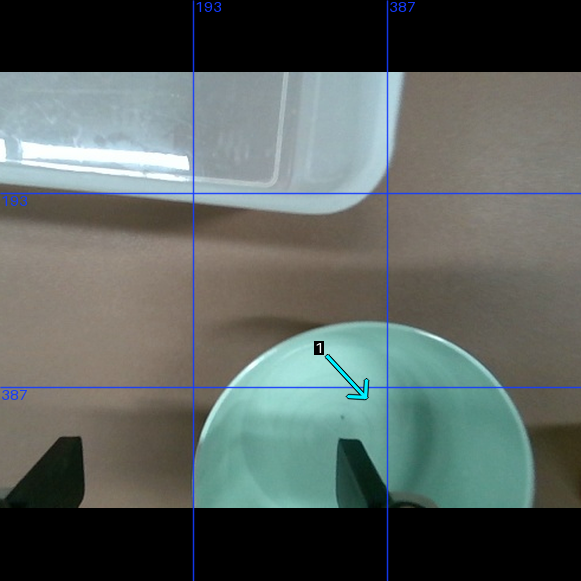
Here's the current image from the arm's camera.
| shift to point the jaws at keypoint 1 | Right by 6.5 cm / up by 1.6 cm. |
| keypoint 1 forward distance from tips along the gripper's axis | 3.4 cm. |
